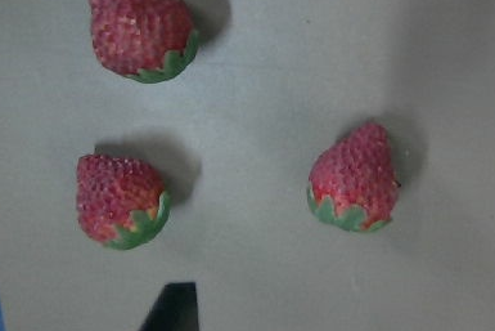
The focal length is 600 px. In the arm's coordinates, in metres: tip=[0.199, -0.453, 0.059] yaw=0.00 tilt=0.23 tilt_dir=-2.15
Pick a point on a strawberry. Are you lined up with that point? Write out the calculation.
Strawberry: at (144, 36)
Where the gripper would land: (382, 229)
Offset right in the image ≈ -0.071 m
Offset up in the image ≈ 0.063 m
Image right, in the arm's axes = (cos(yaw), sin(yaw)) = (cos(0.00), sin(0.00)) = (1.000, 0.000)
Image up, in the arm's axes = (-sin(yaw), cos(yaw)) = (0.000, 1.000)
Move = offset right × image right + offset up × image up = -0.071 × (1.000, 0.000) + 0.063 × (0.000, 1.000) = (-0.071, 0.063) m
Target = tip + move = (0.199, -0.453) + (-0.071, 0.063) = (0.128, -0.390) m
Length of the move = √((-0.071)² + 0.063²) = 0.095 m
Lined up (within 0.02 m)? 0.095 ≥ 0.02, so no
